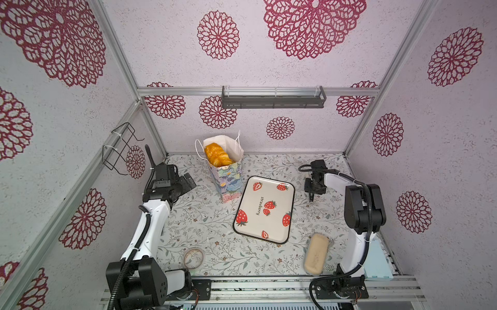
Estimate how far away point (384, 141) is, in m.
0.960
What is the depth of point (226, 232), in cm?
91.4
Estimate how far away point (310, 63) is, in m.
0.863
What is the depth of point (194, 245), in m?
0.879
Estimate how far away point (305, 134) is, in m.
1.183
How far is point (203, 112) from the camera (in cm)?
105.7
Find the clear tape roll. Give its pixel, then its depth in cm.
(194, 256), 84.3 cm
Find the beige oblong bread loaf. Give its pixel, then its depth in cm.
(317, 247), 83.8 cm
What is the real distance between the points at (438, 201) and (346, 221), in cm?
39.5
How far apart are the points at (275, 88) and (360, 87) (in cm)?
42.5
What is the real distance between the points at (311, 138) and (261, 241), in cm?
70.4
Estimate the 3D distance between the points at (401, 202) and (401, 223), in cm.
8.9
